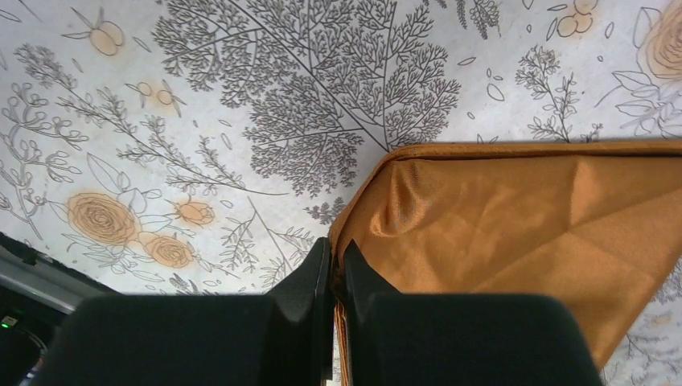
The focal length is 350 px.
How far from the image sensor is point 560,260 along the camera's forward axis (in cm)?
20.1

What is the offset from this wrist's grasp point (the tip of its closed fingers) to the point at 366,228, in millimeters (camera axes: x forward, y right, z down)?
(33, 15, -2)

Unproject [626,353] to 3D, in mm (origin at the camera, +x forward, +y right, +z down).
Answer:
(279, 231, 128)

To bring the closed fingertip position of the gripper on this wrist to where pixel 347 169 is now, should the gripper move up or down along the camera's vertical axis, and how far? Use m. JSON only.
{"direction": "up", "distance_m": 0.033}

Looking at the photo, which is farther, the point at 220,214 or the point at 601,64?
the point at 220,214

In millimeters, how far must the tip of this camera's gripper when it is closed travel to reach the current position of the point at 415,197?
53

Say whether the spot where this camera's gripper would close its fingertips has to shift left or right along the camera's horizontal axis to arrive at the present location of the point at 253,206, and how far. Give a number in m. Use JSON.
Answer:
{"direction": "left", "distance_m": 0.048}

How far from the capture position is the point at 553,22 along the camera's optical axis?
0.139 meters

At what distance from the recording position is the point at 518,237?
0.641ft

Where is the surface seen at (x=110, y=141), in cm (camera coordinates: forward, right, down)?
(17.1, -11.6, -2.7)

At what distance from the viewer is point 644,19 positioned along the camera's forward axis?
13.8 centimetres

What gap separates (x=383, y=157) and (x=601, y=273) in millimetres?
152

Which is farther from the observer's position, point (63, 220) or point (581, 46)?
point (63, 220)

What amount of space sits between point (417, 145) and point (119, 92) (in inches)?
5.56

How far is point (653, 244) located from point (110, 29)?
29.4cm

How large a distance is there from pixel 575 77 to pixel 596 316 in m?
0.157

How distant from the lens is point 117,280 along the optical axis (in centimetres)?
23.0

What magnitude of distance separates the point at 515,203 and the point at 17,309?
331 millimetres

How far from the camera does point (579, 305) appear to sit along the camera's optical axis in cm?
21.5

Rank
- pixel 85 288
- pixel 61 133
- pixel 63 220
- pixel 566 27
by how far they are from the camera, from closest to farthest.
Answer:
pixel 566 27
pixel 61 133
pixel 63 220
pixel 85 288

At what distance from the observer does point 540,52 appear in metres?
0.146

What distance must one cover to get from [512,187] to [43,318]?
324 millimetres

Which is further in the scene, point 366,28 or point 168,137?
point 168,137

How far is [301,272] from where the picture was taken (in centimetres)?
9.9

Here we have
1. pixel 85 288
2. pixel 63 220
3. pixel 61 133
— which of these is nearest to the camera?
pixel 61 133

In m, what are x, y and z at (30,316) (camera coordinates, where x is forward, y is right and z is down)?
(0.240, -0.219, 0.084)

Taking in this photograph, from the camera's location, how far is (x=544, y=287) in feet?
0.684
